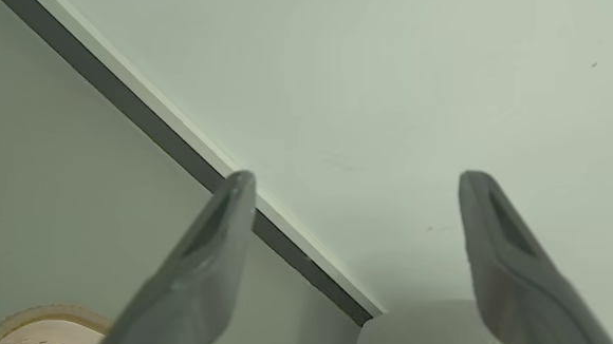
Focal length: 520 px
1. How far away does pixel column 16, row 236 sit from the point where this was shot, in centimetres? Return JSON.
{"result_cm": 55.4}
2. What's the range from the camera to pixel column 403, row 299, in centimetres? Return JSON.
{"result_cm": 93.6}
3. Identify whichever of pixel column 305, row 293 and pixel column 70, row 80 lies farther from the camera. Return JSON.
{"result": "pixel column 305, row 293"}
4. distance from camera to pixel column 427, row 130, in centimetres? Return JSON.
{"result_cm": 71.5}
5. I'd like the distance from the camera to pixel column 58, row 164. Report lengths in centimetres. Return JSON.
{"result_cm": 63.4}
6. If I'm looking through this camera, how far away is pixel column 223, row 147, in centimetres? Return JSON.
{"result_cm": 76.8}
